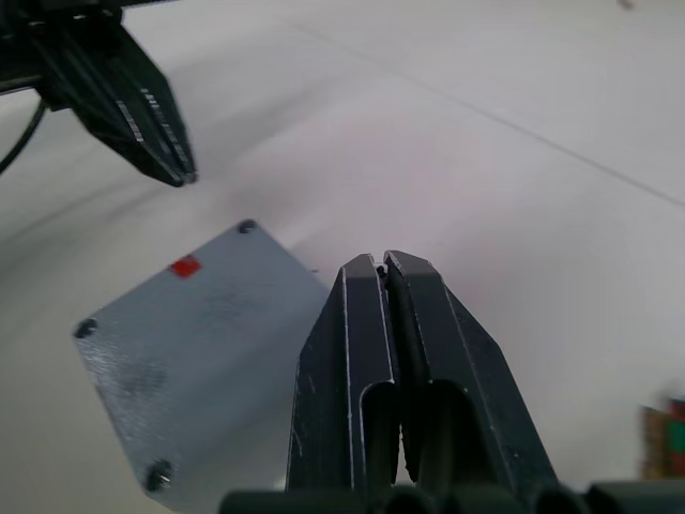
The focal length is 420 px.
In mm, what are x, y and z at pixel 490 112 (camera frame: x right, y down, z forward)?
(108, -103, 307)

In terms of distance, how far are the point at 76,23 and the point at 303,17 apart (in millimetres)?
367

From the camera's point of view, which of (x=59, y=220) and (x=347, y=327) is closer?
(x=347, y=327)

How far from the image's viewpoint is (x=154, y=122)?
0.486ft

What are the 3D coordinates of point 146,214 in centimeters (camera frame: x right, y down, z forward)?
(-12.4, -2.4, 26.0)

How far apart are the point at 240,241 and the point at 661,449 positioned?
174 mm

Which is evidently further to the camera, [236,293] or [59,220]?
[59,220]

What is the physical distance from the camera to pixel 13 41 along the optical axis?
0.140 metres

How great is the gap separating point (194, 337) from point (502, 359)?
10.4 cm

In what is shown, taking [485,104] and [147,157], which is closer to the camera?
[147,157]

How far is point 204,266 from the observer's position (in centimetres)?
15.5

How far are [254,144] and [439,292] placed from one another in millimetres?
256

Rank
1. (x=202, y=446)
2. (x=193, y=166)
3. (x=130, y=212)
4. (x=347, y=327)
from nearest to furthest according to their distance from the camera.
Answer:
(x=347, y=327), (x=202, y=446), (x=193, y=166), (x=130, y=212)

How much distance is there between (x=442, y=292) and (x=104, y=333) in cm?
11.6

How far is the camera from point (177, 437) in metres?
0.119

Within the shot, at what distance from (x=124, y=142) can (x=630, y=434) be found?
8.43 inches

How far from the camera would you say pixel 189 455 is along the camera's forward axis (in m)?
0.115

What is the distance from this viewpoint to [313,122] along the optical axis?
313 millimetres

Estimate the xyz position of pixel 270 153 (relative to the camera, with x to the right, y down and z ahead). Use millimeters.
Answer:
(-52, -69, 290)

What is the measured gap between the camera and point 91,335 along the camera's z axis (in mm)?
135

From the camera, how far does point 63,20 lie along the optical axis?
145 mm

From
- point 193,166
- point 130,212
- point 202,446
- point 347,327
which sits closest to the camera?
point 347,327

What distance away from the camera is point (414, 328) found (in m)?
0.068
